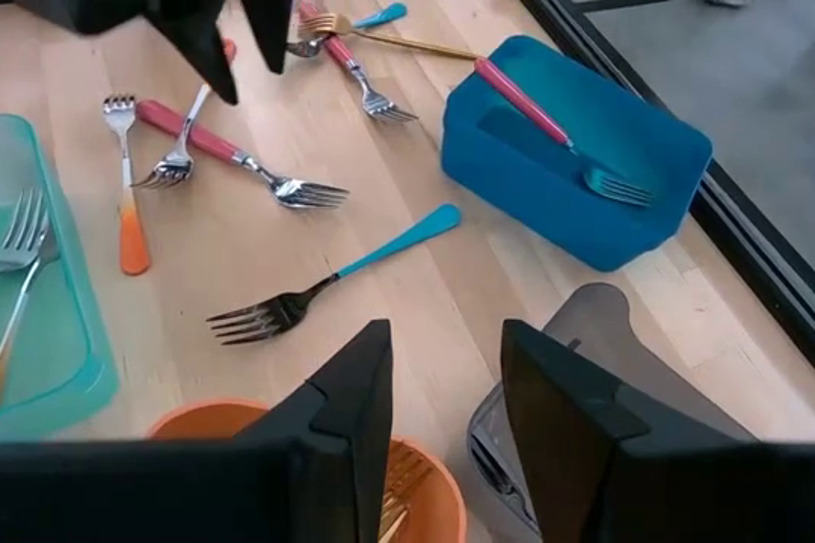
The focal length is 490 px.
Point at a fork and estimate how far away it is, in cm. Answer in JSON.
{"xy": [248, 325], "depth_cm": 31.8}
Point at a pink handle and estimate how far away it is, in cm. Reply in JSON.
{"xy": [486, 68], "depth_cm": 37.2}
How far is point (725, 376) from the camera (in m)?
0.354
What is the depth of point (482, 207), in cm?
39.7
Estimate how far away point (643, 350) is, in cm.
29.1
